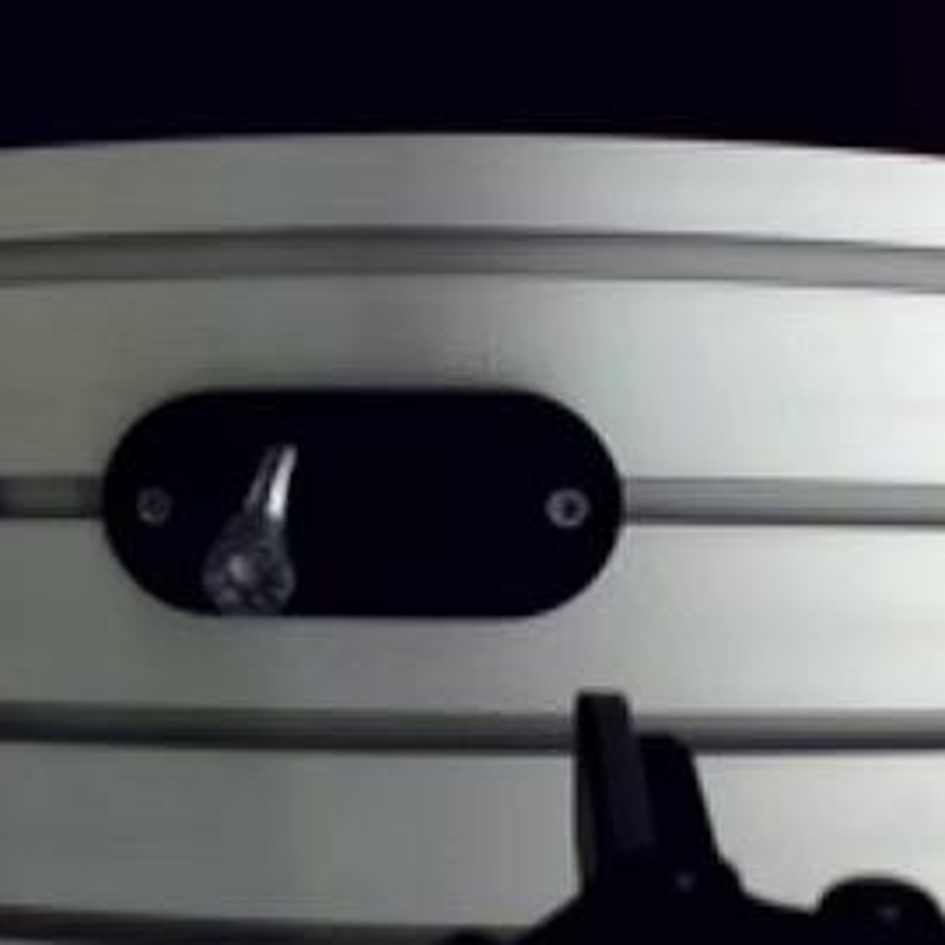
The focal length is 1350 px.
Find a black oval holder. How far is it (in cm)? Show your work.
Pixel: (456, 488)
Opposite edges: (103, 504), (621, 504)
Size in the image = 621 - 103 = 518 px
Real size: about 10.4 cm
Depth = focal length * real size / size in the image = 1350 * 10.4 / 518 = 27.1 cm
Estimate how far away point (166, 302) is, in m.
0.267
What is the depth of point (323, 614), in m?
0.267
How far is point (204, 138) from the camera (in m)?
0.263
